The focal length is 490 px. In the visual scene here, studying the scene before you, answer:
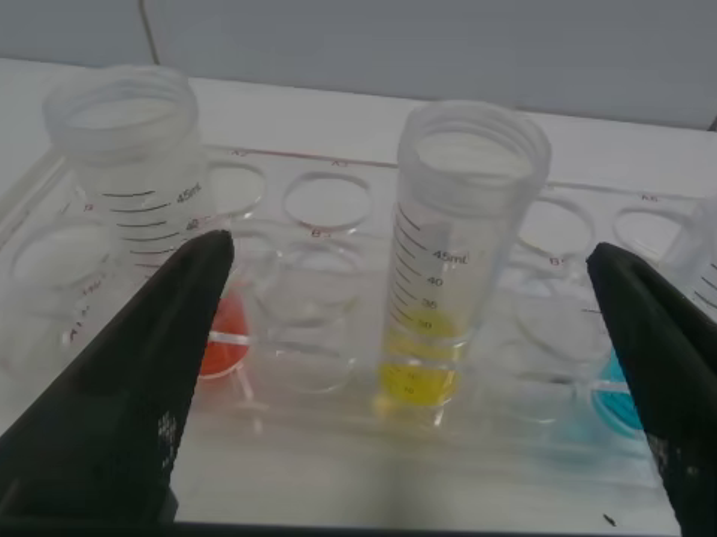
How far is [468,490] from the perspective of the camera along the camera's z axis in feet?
0.557

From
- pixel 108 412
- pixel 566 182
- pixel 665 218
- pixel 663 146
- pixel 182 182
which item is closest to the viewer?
pixel 108 412

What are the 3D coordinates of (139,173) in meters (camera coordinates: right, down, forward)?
(-0.047, -0.021, 0.106)

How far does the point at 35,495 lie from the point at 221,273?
6.2cm

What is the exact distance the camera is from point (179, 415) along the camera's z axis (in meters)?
0.092

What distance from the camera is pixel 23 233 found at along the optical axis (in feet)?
0.831

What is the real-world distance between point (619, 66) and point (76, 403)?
1.165ft

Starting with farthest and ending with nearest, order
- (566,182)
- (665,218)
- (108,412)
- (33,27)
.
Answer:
(33,27)
(566,182)
(665,218)
(108,412)

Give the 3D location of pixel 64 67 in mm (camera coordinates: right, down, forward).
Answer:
(-220, -151, 367)

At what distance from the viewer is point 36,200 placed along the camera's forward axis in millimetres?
271

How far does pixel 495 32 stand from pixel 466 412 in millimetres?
245

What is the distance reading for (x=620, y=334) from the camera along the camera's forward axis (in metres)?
0.104

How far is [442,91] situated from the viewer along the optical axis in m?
0.342

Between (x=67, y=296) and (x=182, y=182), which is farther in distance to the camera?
(x=67, y=296)

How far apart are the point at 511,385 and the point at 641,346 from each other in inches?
4.04

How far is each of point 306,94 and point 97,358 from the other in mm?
304

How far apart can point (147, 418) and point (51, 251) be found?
0.208 m

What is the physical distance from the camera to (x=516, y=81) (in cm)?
33.0

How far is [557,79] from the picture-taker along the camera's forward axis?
1.066 feet

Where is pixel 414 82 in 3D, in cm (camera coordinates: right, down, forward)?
(4.0, -13.1, 34.1)

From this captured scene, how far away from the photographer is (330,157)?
0.305 m

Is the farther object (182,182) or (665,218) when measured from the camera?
(665,218)

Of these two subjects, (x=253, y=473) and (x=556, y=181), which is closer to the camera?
(x=253, y=473)
